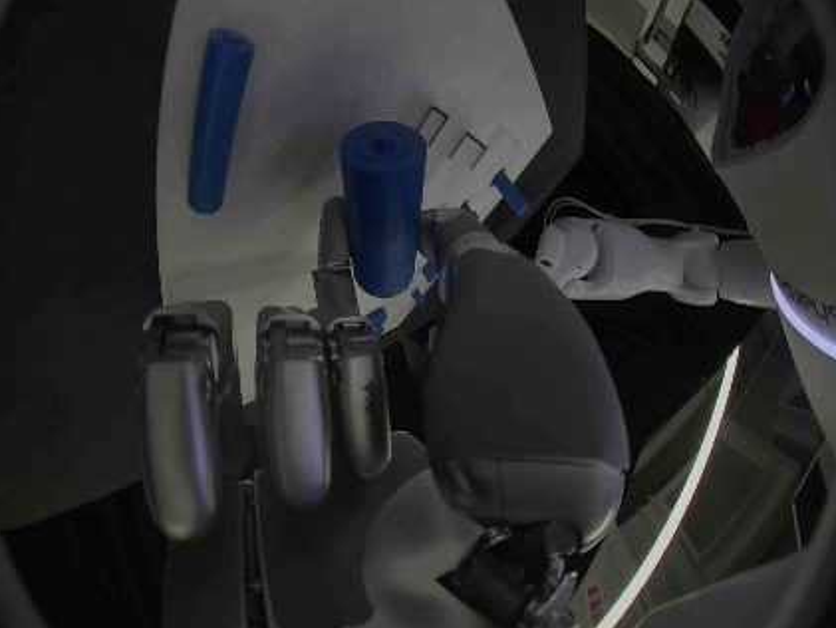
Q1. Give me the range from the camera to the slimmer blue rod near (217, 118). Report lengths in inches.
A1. 2.6 in.

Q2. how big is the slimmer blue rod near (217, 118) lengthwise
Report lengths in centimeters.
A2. 5.1 cm.

